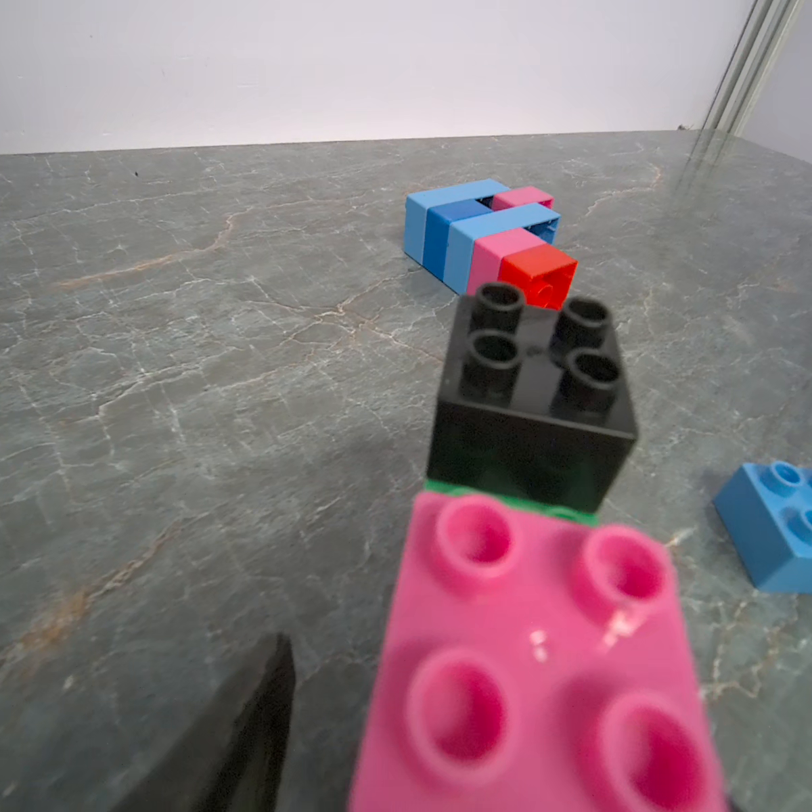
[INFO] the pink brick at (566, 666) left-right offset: 0.6 inches right
